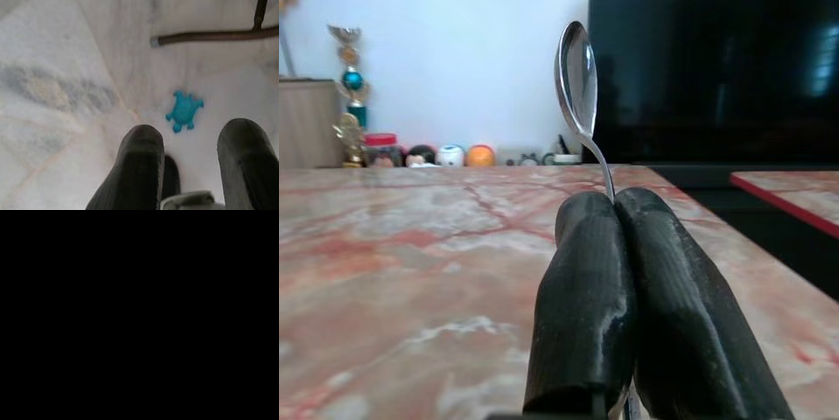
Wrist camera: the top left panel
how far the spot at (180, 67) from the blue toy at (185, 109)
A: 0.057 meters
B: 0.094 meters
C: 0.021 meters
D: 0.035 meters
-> B
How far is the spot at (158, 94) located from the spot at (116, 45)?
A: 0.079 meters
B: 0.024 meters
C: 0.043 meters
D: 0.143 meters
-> D
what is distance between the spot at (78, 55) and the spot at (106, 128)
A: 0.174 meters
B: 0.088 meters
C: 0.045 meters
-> A
